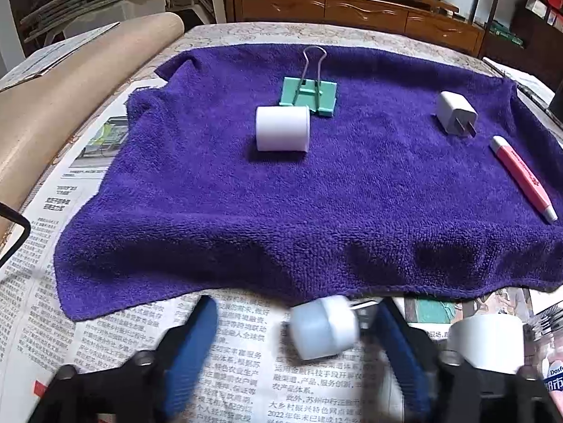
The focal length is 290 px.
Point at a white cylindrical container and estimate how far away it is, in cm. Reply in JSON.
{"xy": [281, 129], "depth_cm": 15.7}
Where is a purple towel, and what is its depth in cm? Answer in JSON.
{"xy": [390, 204], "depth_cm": 15.5}
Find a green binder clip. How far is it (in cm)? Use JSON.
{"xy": [315, 95], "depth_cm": 20.0}
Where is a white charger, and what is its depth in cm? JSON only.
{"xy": [455, 114], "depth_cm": 18.8}
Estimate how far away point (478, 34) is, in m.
1.42
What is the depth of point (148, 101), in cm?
15.4
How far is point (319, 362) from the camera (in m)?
0.11
